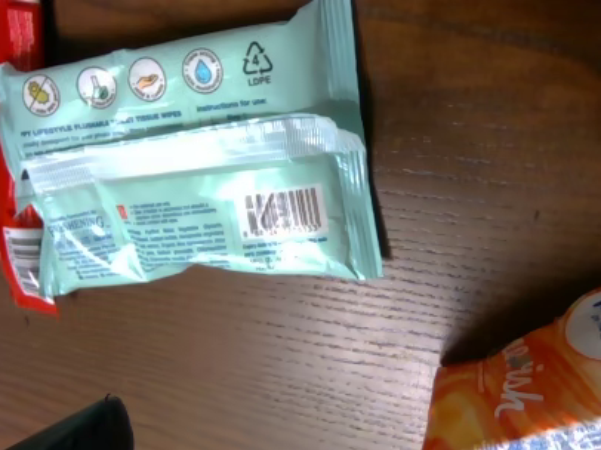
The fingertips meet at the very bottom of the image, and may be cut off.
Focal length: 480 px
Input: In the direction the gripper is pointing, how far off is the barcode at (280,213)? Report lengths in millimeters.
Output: 74 mm
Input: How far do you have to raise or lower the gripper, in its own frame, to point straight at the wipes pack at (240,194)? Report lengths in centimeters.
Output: up: 2.8 cm
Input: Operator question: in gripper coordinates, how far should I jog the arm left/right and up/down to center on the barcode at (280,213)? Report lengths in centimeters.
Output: left: 2.6 cm, then up: 2.2 cm
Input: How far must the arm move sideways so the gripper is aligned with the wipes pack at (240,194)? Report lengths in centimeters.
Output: left: 3.8 cm
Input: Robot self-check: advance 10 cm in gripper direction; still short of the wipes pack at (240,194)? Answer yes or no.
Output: no
